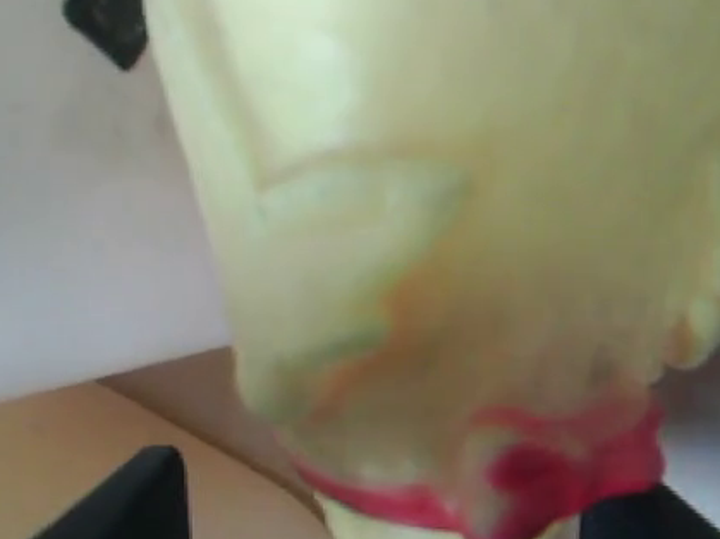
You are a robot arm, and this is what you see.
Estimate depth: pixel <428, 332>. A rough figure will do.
80 millimetres.
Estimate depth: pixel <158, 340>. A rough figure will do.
137 millimetres.
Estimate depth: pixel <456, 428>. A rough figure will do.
84 millimetres.
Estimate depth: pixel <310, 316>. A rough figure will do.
77 millimetres.
